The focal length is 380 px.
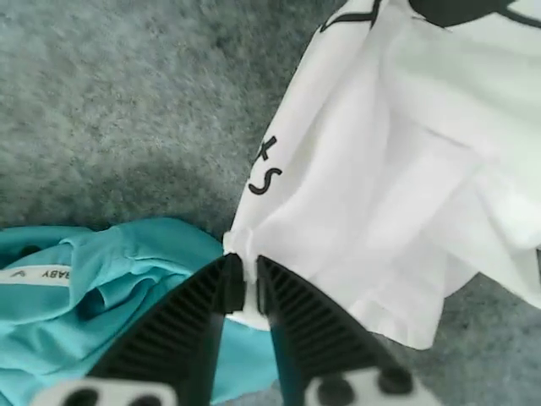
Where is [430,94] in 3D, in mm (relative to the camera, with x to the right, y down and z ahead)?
(65, -44, 153)

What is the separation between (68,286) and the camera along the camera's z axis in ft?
0.492

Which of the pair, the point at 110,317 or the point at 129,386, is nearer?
the point at 129,386

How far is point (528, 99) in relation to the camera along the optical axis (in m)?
0.151

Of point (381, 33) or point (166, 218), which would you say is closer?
point (381, 33)

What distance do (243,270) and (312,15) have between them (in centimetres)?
11.1

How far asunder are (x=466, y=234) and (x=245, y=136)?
10.9cm

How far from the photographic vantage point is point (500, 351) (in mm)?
223

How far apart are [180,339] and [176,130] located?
0.113 meters

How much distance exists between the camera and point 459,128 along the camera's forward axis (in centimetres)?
15.6

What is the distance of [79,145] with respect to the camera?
0.182 meters

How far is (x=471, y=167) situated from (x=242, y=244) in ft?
0.332

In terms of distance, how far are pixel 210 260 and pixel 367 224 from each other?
0.073 meters

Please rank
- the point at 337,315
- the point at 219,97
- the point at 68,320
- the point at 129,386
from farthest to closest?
the point at 219,97, the point at 68,320, the point at 337,315, the point at 129,386

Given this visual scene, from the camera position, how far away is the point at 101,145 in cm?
18.2

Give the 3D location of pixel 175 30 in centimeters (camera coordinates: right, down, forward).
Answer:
(-4.0, -7.4, 16.5)

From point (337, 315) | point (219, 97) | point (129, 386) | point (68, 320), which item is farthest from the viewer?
point (219, 97)

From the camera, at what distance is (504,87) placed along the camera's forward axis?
152mm

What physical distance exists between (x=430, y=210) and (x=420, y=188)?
0.036 feet

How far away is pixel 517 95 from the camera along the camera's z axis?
15.1 centimetres

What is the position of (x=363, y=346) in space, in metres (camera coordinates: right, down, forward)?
(0.021, 0.032, 0.086)

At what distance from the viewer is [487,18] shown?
0.150m

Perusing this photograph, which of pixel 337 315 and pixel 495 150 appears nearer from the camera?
pixel 337 315
